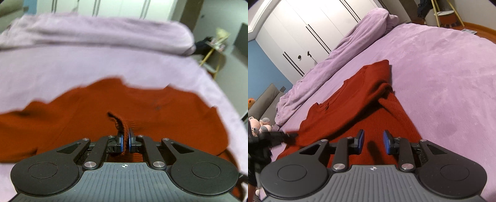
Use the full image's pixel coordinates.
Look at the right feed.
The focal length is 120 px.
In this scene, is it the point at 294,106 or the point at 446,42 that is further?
the point at 294,106

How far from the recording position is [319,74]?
29.87 inches

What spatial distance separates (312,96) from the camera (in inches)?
28.82

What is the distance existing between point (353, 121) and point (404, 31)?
1.771ft

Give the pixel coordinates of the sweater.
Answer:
[356, 101]

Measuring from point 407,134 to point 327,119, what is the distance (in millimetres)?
249

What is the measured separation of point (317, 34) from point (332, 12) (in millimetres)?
502

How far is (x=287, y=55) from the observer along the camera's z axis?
176.9 cm

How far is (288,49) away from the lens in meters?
1.687

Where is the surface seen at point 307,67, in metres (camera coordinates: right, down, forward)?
(-1.378, -0.782, 2.034)

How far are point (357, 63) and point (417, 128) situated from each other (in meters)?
0.504

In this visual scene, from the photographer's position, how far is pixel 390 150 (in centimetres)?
9.1

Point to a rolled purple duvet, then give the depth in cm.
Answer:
(356, 39), 70.8 cm

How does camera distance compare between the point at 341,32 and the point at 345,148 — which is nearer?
the point at 345,148

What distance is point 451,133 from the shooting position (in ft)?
0.344

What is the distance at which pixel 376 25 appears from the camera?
65.0 cm

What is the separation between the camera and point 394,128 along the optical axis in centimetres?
15.0

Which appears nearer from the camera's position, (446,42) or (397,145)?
(397,145)

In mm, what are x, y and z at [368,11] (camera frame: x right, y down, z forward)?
(-94, -1635, 1530)
